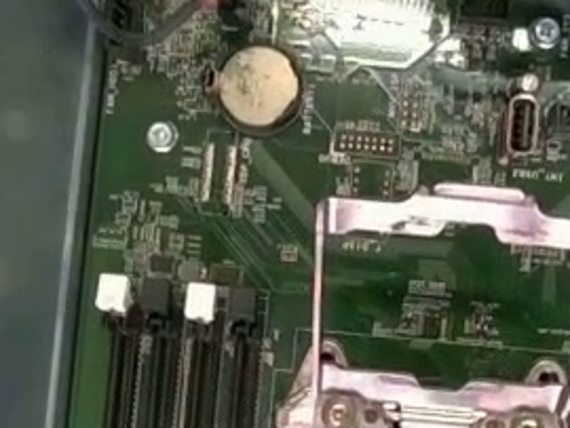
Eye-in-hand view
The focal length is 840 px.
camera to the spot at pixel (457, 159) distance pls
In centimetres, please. 21 cm.
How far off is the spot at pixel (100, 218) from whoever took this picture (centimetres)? 22 cm.
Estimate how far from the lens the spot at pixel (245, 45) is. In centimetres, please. 22 cm.
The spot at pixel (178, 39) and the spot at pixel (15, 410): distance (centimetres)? 10 cm.
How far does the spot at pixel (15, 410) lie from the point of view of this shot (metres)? 0.19 m.
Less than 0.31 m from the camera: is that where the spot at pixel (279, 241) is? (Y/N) Y.
